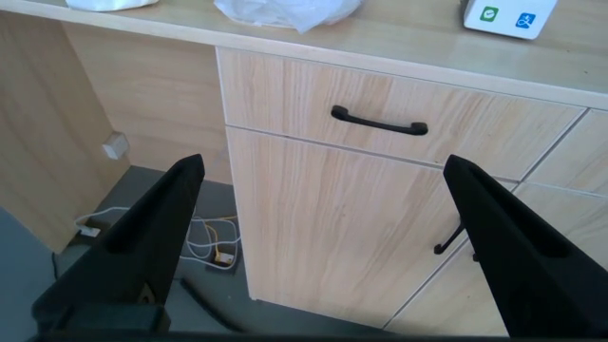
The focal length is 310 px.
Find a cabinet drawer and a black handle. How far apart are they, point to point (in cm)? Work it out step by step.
Cabinet drawer: at (499, 129), depth ≈ 37.7 cm
Black handle: at (419, 128), depth ≈ 38.6 cm
Offset across the image ≈ 9.3 cm
Depth offset = 38.6 − 37.7 = 0.9 cm
Distance = √(offset across the image² + depth offset²) = √(9.3² + 0.9²) = 9.3 cm
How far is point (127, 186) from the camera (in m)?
1.304
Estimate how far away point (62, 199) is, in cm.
105.9
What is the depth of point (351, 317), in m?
0.933
